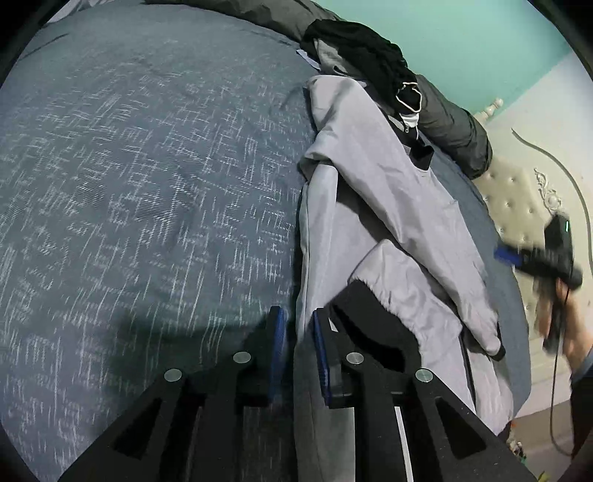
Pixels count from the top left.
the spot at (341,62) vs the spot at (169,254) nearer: The spot at (169,254).
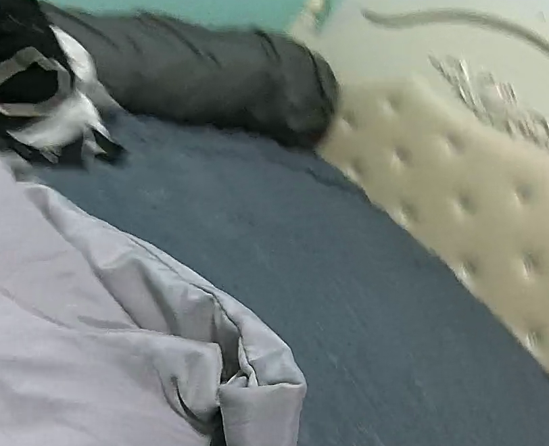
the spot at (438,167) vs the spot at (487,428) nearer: The spot at (487,428).
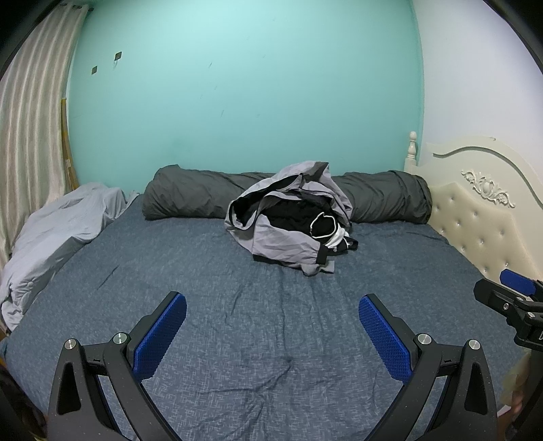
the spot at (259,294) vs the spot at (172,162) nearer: The spot at (259,294).
